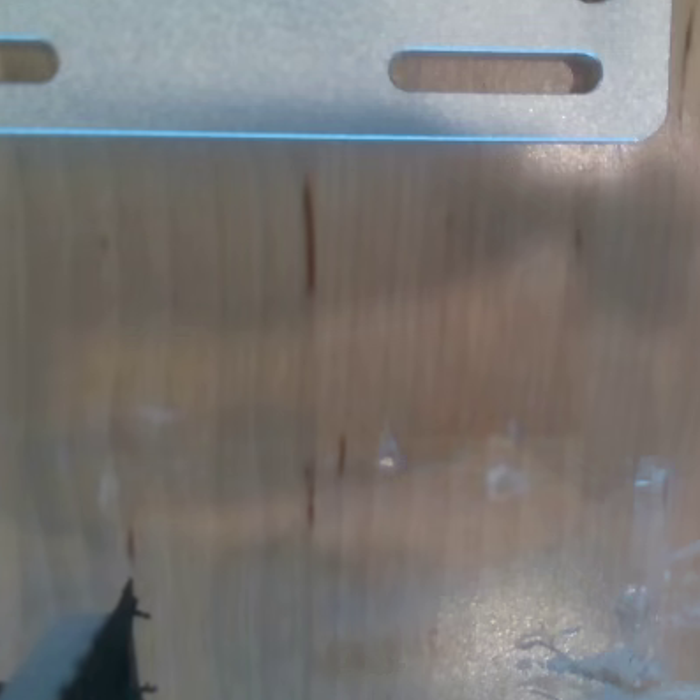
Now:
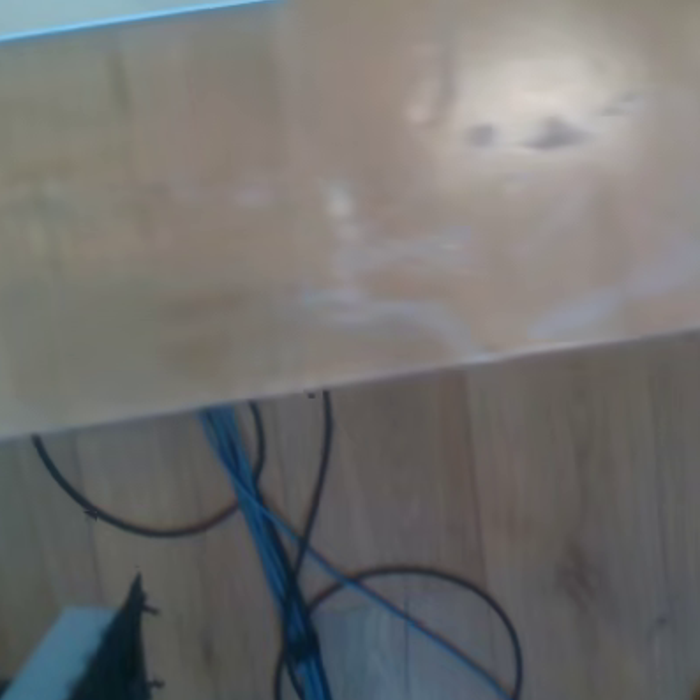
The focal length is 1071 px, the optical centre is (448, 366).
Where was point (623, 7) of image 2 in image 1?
out of view
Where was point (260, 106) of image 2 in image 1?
[612, 323]
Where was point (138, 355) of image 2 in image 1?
out of view
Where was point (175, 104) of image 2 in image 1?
[462, 296]
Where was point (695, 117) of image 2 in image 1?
out of view
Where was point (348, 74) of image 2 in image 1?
out of view
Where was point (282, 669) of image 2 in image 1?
out of view
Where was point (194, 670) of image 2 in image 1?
out of view
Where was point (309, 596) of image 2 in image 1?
out of view
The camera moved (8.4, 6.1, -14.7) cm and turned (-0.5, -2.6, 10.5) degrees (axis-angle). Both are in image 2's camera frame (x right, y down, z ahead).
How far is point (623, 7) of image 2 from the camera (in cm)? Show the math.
In image 1: out of view, so can't triangulate
Depth by eye ≈ 30.7 cm
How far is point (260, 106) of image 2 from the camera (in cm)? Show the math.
In image 1: (612, 323)
Lens distortion: small
Without the rotation = (612, 323) rotated by (0.5, 2.6, -10.5) degrees = (650, 279)
Shift in x = 650 - 260 = 390 px
Pixels from centre = 650 - 448 = 202 px
Depth = (focal length × move right - pixels from centre × move ahead) / shift = (1071 × 8.4 - 202 × (-14.7)) / 390 = (8996.4 - (-2969.4)) / 390 = 11965.8 / 390 = 30.7 cm
